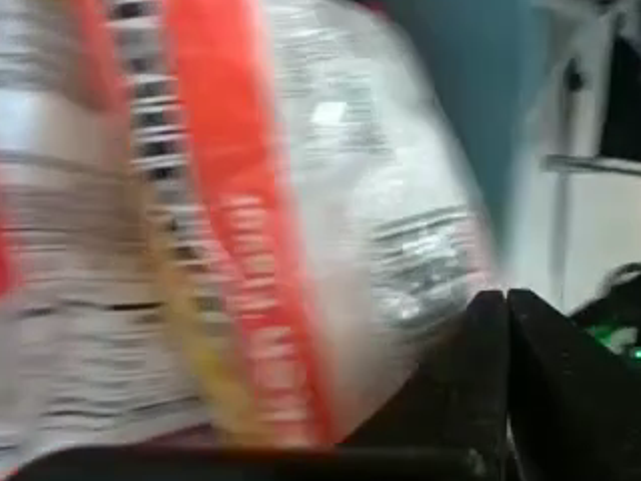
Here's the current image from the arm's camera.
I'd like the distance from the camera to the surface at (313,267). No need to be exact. 102 mm or so.
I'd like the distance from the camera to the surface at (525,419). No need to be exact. 85 mm or so.
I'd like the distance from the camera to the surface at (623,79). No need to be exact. 1698 mm or so.
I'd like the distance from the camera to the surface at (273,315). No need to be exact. 102 mm or so.
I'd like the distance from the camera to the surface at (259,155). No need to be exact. 99 mm or so.
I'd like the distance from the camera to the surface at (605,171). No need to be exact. 1974 mm or so.
